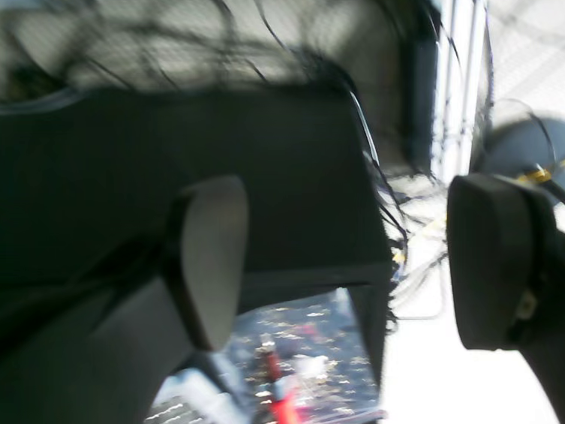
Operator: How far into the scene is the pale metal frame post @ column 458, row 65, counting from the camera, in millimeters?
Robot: Around 363mm.
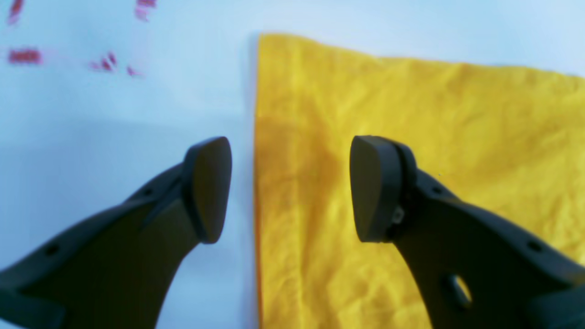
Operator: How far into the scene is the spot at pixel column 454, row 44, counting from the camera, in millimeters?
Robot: Around 145mm.
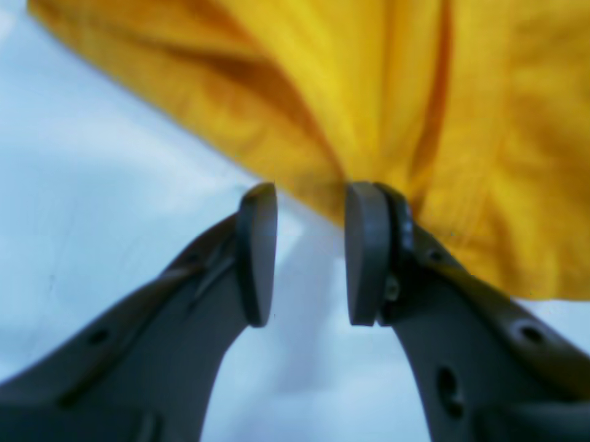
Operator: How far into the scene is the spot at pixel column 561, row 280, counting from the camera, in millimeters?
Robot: Around 135mm.
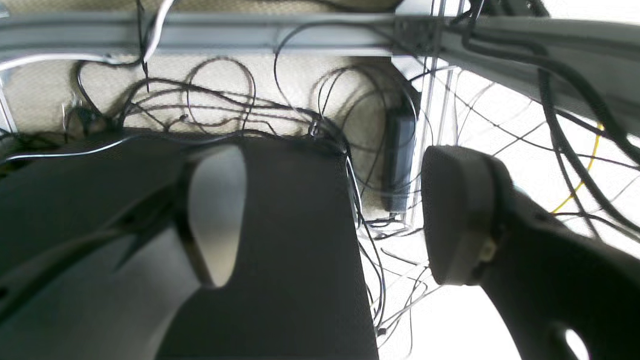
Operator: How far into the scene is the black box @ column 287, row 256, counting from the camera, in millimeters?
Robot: Around 328mm.
